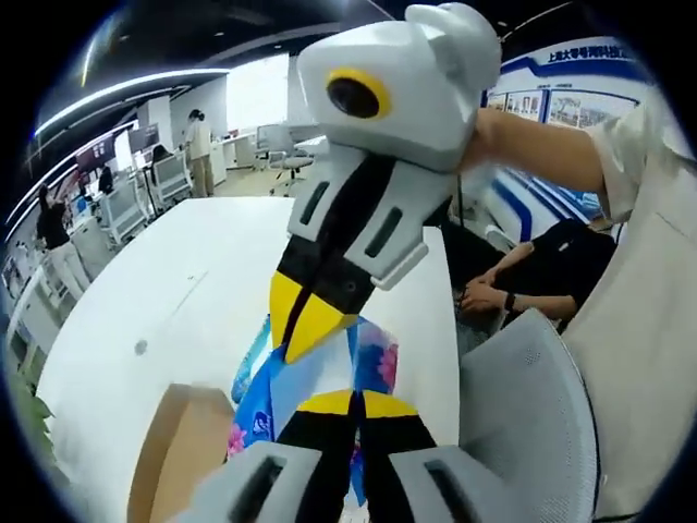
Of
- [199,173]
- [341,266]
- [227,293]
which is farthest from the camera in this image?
[199,173]

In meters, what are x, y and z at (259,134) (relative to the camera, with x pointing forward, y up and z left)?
(3.247, 2.712, 1.815)

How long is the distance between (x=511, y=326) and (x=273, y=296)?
32.3 centimetres

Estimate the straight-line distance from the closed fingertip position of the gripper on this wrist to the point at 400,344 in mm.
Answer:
257

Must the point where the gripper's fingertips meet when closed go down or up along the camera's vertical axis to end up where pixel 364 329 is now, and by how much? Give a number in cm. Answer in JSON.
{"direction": "up", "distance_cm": 2.3}

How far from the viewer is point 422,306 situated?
0.432m

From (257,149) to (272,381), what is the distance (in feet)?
14.798

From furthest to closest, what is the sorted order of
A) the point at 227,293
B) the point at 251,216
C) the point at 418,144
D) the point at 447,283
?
1. the point at 251,216
2. the point at 447,283
3. the point at 227,293
4. the point at 418,144

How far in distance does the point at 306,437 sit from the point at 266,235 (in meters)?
0.610

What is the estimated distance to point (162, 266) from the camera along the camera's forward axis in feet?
1.575

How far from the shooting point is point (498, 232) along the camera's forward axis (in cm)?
100.5

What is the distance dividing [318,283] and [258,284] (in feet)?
1.284

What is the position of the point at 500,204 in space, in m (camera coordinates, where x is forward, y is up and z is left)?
(2.205, 0.926, -1.651)

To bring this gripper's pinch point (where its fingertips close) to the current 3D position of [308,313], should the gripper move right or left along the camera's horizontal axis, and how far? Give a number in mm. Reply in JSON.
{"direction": "left", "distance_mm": 22}

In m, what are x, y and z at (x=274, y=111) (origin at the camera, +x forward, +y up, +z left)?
(3.273, 3.299, 1.620)

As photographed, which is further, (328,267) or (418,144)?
(328,267)

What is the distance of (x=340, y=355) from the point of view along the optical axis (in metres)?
0.124

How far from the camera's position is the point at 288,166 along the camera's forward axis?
2.434 metres

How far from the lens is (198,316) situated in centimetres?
37.5

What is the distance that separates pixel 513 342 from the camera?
0.893 ft

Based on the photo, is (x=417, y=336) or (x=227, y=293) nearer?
(x=417, y=336)

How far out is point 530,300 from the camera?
1.904 ft

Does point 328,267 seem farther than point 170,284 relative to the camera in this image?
No

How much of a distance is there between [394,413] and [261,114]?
5.007 metres

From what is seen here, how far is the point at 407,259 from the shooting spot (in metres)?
0.102

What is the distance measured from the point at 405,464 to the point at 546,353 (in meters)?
0.293

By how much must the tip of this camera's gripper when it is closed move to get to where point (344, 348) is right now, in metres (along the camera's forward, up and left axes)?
(0.002, 0.014, 0.006)
